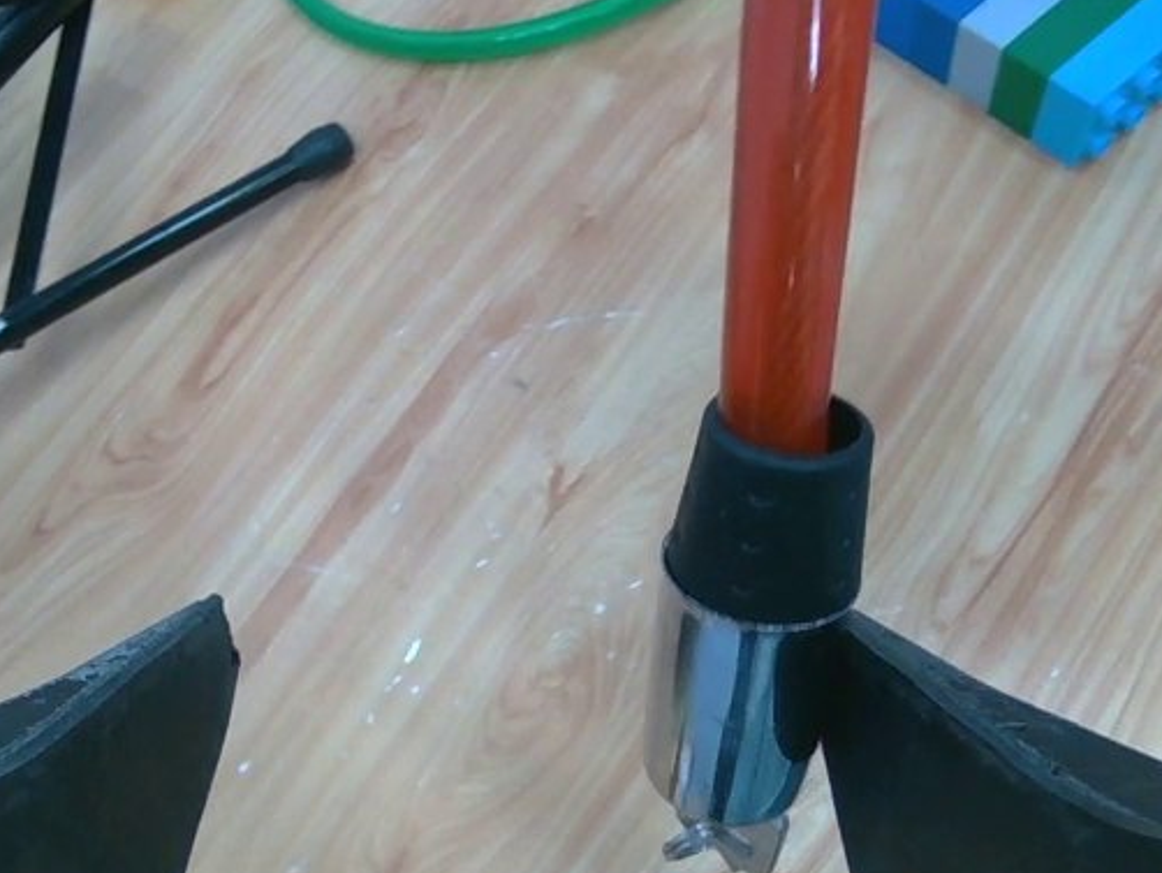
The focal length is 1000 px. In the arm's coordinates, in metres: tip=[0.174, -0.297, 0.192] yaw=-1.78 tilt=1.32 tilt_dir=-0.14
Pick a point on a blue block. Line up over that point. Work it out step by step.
Blue block: at (1144, 54)
Spot straight below the gripper: (669, 797)
Gap right in the image: about 0.172 m
Gap up in the image: about 0.228 m
Image right, in the arm's axes = (cos(yaw), sin(yaw)) = (cos(-1.78), sin(-1.78)) = (-0.208, -0.978)
Image up, in the arm's axes = (-sin(yaw), cos(yaw)) = (0.978, -0.208)
Move = gap right * image right + gap up * image up = 0.172 * (-0.208, -0.978) + 0.228 * (0.978, -0.208) = (0.187, -0.216) m
Target = tip + move = (0.174, -0.297) + (0.187, -0.216) = (0.361, -0.513) m
Length of the move = sqrt(0.187^2 + (-0.216)^2) = 0.286 m
Lined up before moving (within 0.02 m)? 0.286 >= 0.02, so no
